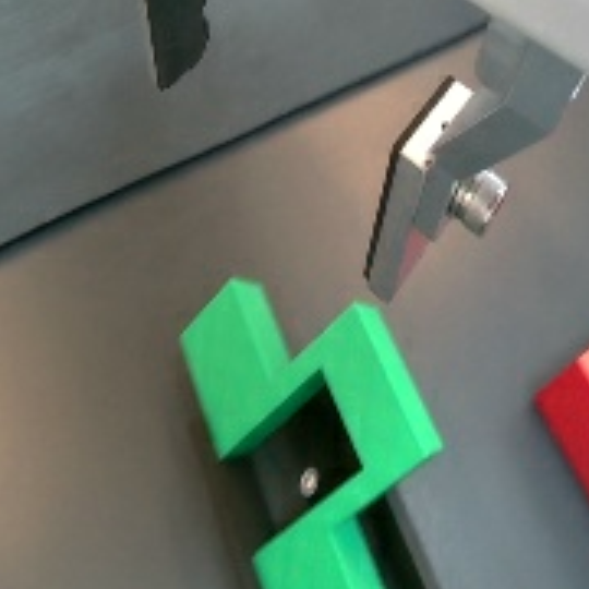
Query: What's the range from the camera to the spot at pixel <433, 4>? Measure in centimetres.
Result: 42.8 centimeters
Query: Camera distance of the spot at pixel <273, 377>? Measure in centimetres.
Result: 26.8 centimeters
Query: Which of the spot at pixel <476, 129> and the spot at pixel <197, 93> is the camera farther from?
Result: the spot at pixel <197, 93>
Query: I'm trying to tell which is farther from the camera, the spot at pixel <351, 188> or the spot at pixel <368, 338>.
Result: the spot at pixel <351, 188>
